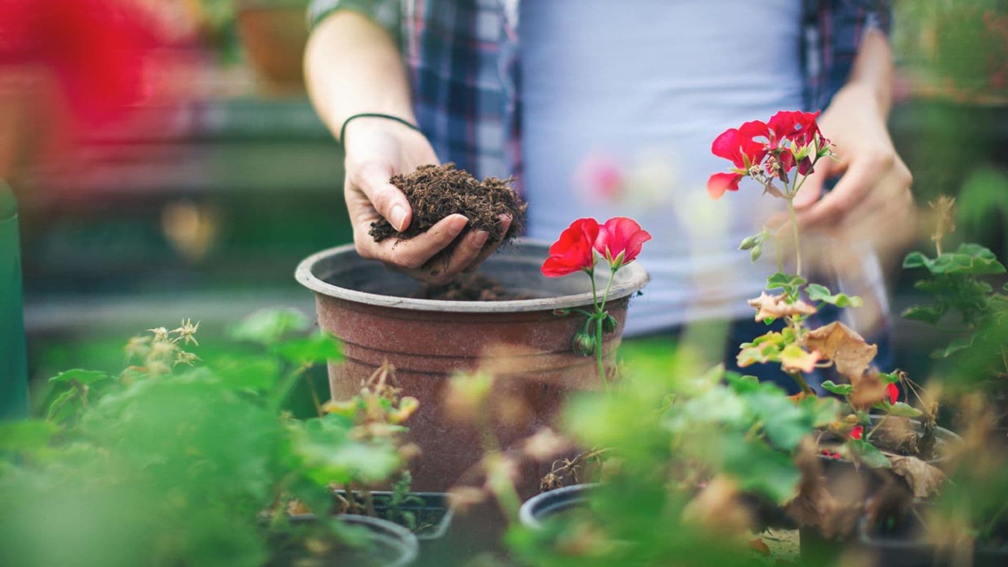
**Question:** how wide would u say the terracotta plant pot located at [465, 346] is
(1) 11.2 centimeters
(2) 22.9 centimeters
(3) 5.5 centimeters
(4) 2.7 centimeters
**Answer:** 2

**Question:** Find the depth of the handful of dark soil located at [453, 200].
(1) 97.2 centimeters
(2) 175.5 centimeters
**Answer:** 1

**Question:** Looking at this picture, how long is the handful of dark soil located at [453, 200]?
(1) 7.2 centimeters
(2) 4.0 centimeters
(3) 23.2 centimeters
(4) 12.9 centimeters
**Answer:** 4

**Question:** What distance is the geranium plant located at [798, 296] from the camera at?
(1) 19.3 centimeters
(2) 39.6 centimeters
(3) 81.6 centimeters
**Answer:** 3

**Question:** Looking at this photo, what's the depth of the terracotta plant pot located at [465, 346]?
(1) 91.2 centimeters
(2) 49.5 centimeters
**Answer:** 1

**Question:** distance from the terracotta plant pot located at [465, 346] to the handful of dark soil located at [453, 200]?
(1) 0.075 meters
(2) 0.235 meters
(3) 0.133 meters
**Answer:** 3

